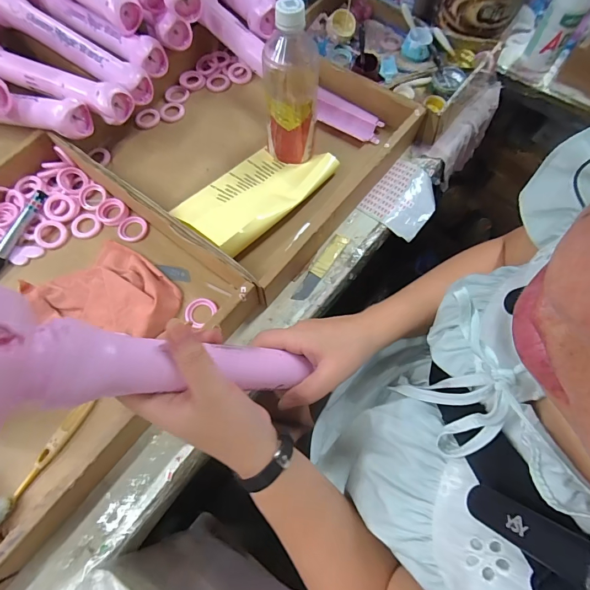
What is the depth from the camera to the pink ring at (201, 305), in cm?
44.0
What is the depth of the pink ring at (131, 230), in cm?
48.5
